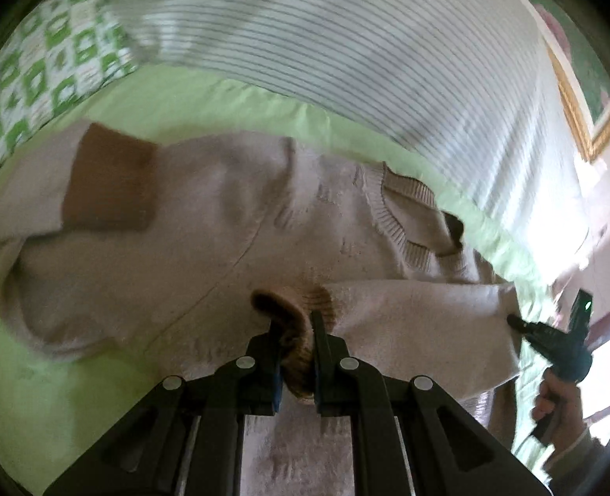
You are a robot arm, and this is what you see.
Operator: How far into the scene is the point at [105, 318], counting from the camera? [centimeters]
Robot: Its depth is about 10.3 centimeters.
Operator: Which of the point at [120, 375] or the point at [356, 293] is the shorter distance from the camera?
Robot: The nearer one is the point at [120, 375].
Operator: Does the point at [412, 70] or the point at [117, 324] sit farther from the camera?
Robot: I'd go with the point at [412, 70].
